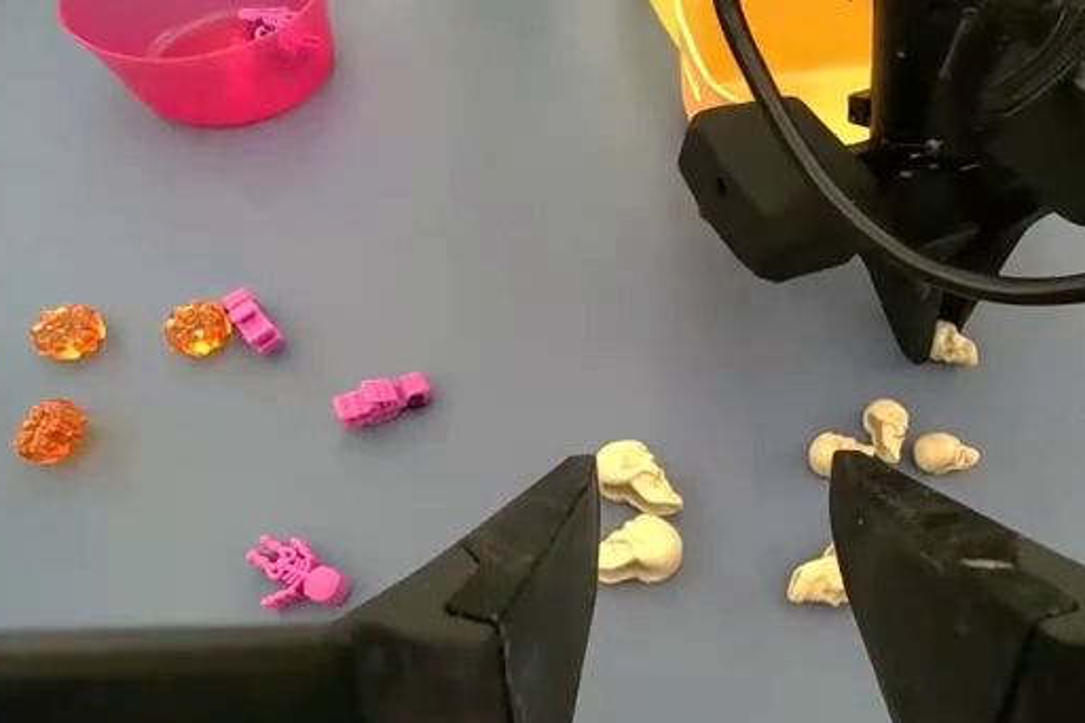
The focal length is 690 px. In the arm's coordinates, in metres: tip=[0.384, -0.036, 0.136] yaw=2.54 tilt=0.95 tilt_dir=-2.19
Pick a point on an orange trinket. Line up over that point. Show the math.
Orange trinket: at (49, 434)
Going straight down, the gripper lands at: (666, 666)
Offset right in the picture: about -0.221 m
Offset up in the picture: about 0.073 m
Picture right, in the arm's axes = (cos(yaw), sin(yaw)) = (cos(2.54), sin(2.54)) = (-0.824, 0.566)
Picture up, in the arm's axes = (-sin(yaw), cos(yaw)) = (-0.566, -0.824)
Move = offset right * picture right + offset up * picture up = -0.221 * (-0.824, 0.566) + 0.073 * (-0.566, -0.824) = (0.141, -0.185) m
Goal = tip + move = (0.384, -0.036) + (0.141, -0.185) = (0.525, -0.221) m
Distance to move = sqrt(0.141^2 + (-0.185)^2) = 0.233 m
Already lined up (within 0.02 m)? 0.233 >= 0.02, so no
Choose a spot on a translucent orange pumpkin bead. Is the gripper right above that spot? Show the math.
Translucent orange pumpkin bead: at (199, 324)
Going straight down, the gripper lands at: (666, 666)
Offset right in the picture: about -0.186 m
Offset up in the picture: about 0.125 m
Picture right, in the arm's axes = (cos(yaw), sin(yaw)) = (cos(2.54), sin(2.54)) = (-0.824, 0.566)
Picture up, in the arm's axes = (-sin(yaw), cos(yaw)) = (-0.566, -0.824)
Move = offset right * picture right + offset up * picture up = -0.186 * (-0.824, 0.566) + 0.125 * (-0.566, -0.824) = (0.083, -0.208) m
Goal = tip + move = (0.384, -0.036) + (0.083, -0.208) = (0.467, -0.244) m
Distance to move = sqrt(0.083^2 + (-0.208)^2) = 0.224 m
Lined up (within 0.02 m)? 0.224 >= 0.02, so no
